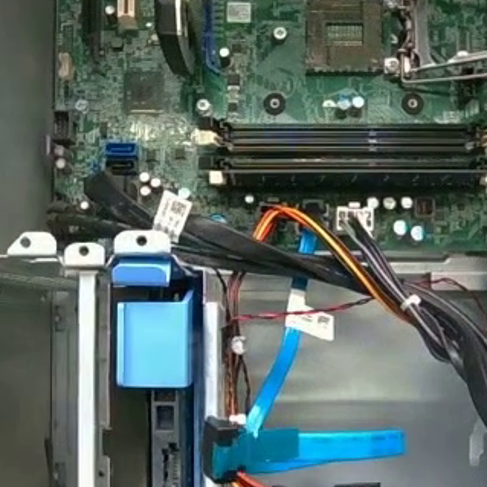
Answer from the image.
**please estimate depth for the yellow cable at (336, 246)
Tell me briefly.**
Looks like 27.7 centimeters.

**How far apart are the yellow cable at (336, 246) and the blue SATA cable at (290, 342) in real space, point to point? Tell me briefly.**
Just about 4.9 centimeters.

